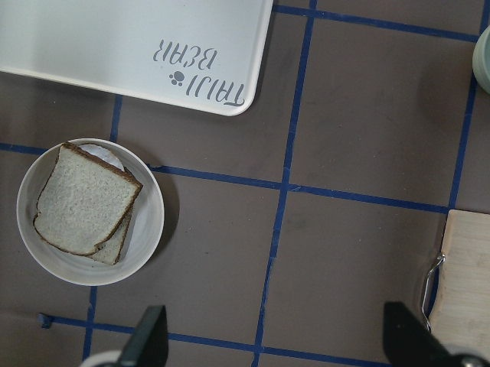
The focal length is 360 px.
How wide does the hand have to open to take the bread located at <87, 196>? Answer in a sentence.
In reality, the bread located at <87, 196> is 10.5 cm wide.
What distance is the bread located at <87, 196> from the camera at? Answer in a sentence.
The image puts the bread located at <87, 196> at a depth of 45.7 cm.
Camera-to-plate located at <80, 271> range? Answer in a sentence.
The scene depth at the plate located at <80, 271> is 49.3 cm.
